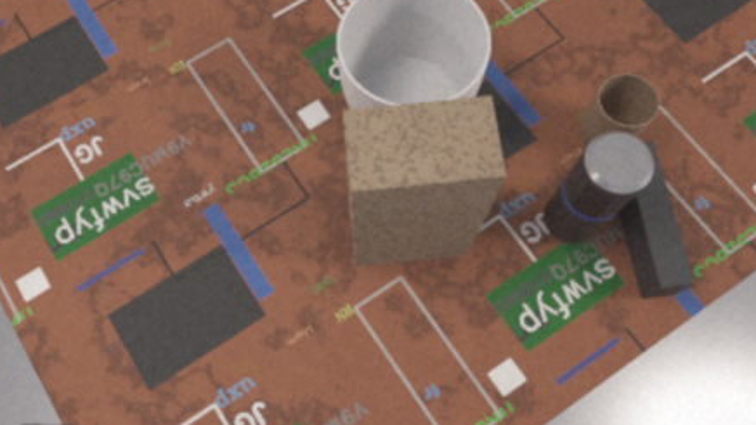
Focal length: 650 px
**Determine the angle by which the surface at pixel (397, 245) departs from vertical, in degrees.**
0

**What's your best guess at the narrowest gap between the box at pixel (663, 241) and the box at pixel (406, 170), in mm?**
150

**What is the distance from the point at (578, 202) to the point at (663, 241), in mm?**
99

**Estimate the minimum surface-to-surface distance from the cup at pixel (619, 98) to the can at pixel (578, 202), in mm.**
46

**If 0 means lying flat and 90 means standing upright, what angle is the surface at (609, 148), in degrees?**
0

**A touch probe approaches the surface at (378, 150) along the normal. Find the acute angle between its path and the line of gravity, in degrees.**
0

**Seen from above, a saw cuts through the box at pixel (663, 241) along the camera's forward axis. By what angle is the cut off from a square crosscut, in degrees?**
82

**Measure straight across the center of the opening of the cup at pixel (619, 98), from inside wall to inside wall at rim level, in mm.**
53

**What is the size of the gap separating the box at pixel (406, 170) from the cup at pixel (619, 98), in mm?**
136

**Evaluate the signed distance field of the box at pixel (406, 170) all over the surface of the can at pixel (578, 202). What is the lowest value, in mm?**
78

